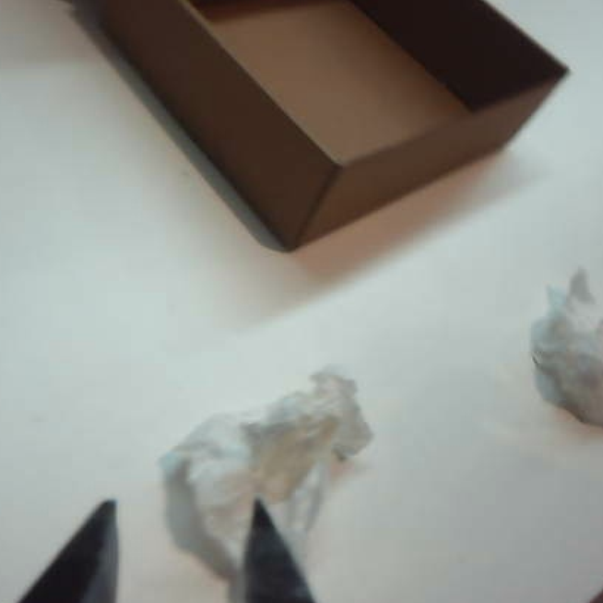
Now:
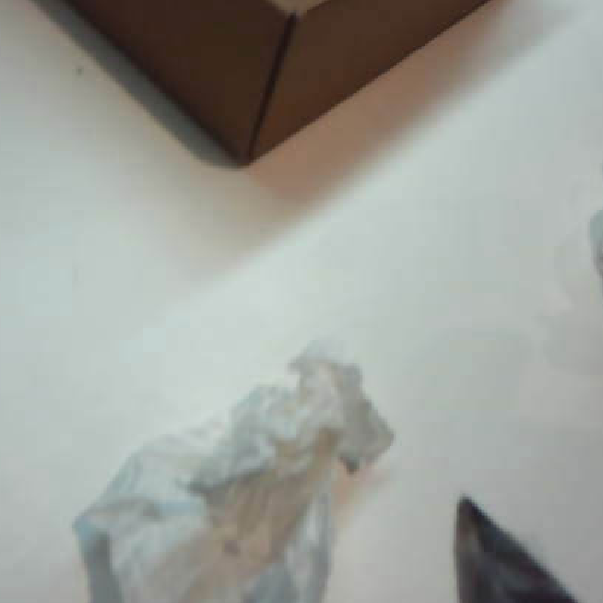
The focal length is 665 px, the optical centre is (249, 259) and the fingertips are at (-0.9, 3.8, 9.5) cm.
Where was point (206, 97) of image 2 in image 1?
[270, 204]
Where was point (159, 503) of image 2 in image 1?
[221, 447]
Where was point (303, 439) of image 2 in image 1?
[316, 417]
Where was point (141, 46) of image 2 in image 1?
[229, 163]
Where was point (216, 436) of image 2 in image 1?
[256, 417]
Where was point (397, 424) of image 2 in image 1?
[376, 429]
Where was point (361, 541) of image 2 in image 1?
[341, 505]
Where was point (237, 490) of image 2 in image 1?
[270, 443]
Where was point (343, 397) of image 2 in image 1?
[343, 400]
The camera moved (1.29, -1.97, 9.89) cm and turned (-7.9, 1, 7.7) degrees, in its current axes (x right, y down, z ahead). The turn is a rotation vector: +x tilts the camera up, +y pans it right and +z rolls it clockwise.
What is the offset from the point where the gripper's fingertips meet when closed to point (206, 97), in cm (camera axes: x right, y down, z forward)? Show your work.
Match in image 1: (270, 204)
Lens distortion: small
With the camera's turn undone = (270, 204) rotated by (7.9, -1, -7.7) degrees = (245, 109)
Parallax in x = 245 − 206 = 39 px
Pixels from centre = 245 − 249 = -4 px
Depth = (focal length × move right − pixels from centre × move ahead) / parallax = (665 × 1.29 − (-4) × 9.89) / 39 = (857.85 − (-39.56)) / 39 = 897.41 / 39 = 23.0 cm
Right of the camera = (x − centre x) × depth / focal length = (206 − 249) × 23.0 / 665 = -1.5 cm
Down from the camera = (y − centre y) × depth / focal length = (97 − 259) × 23.0 / 665 = -5.6 cm
Offset = (right, down, depth) − fingertips = (-1.5, -5.6, 23.0) − (-0.9, 3.8, 9.5) = (-0.6, -9.4, 13.5) cm
Is that point where the fingertips would close? no
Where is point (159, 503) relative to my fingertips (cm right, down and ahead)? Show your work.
Match in image 1: (221, 447)
Lens distortion: small
With the camera's turn undone = (221, 447) rotated by (7.9, -1, -7.7) degrees = (229, 354)
Parallax in y = 354 − 503 = -149 px
Pixels from centre = 354 − 259 = 95 px
Depth = (focal length × move down − pixels from centre × move ahead) / parallax = (665 × (-1.97) − 95 × 9.89) / (-149) = (-1310.05 − 939.55) / (-149) = -2249.6 / (-149) = 15.1 cm
Right of the camera = (x − centre x) × depth / focal length = (159 − 249) × 15.1 / 665 = -2.0 cm
Down from the camera = (y − centre y) × depth / focal length = (503 − 259) × 15.1 / 665 = 5.5 cm
Offset = (right, down, depth) − fingertips = (-2.0, 5.5, 15.1) − (-0.9, 3.8, 9.5) = (-1.1, 1.7, 5.6) cm
Is that point where the fingertips would close? no
